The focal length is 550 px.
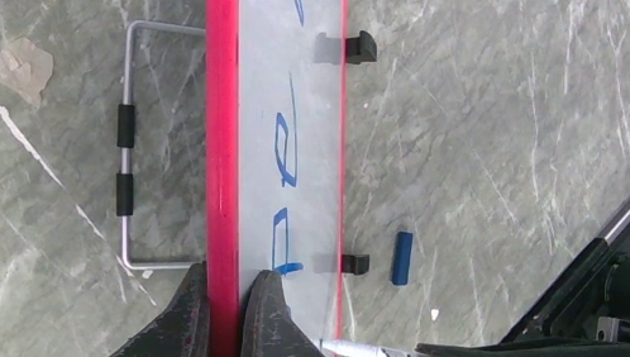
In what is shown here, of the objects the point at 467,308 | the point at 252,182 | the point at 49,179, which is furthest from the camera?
the point at 467,308

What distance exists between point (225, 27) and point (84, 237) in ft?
0.795

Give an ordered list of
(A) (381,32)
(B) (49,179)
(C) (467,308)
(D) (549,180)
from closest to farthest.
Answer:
(B) (49,179), (A) (381,32), (C) (467,308), (D) (549,180)

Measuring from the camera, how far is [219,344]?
8.7 centimetres

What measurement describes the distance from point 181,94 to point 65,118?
0.240 feet

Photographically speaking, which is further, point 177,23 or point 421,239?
point 421,239

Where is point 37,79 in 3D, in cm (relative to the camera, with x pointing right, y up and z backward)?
(-16.0, 5.7, -30.3)

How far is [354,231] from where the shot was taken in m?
0.416

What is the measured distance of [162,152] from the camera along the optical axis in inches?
13.38

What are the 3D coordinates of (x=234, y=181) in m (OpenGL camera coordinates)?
(-0.018, -0.001, -0.118)

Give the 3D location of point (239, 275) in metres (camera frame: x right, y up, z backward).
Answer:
(-0.016, -0.021, -0.116)

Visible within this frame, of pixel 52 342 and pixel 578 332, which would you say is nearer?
pixel 52 342

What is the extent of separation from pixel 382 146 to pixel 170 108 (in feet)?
0.553

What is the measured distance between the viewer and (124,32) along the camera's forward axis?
0.328 metres

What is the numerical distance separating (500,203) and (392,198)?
11.8 centimetres

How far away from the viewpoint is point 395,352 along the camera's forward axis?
0.279 metres

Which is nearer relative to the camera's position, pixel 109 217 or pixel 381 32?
pixel 109 217

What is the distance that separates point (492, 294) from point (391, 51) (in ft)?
0.754

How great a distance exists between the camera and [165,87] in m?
0.341

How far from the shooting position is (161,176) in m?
0.340

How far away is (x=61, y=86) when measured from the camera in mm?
310

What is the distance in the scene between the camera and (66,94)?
1.020 feet

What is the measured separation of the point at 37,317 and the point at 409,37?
0.333 m
